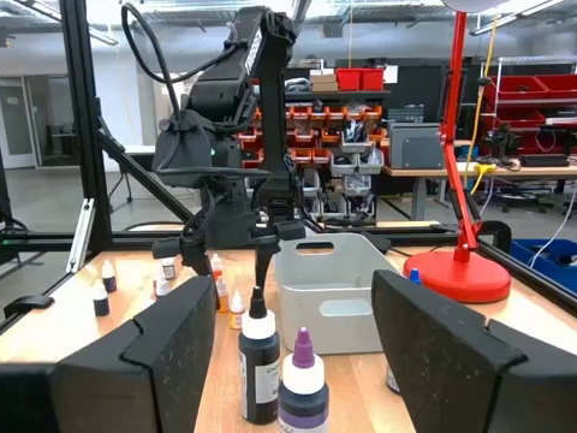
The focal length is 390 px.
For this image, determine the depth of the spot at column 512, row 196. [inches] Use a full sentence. The z-distance from the camera to the spot at column 512, row 196 is 177.6 in.
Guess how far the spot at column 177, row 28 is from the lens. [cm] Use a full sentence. The camera is separated from the spot at column 177, row 28 by 479.0 cm.
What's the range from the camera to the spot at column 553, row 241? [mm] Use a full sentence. The spot at column 553, row 241 has a depth from the camera of 2629 mm.
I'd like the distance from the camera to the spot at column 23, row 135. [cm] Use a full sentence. In this image, the depth of the spot at column 23, row 135 is roughly 475.6 cm.
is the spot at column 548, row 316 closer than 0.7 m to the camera yep
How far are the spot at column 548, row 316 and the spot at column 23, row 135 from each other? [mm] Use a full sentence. The distance from the spot at column 548, row 316 to the spot at column 23, row 135 is 5801 mm.
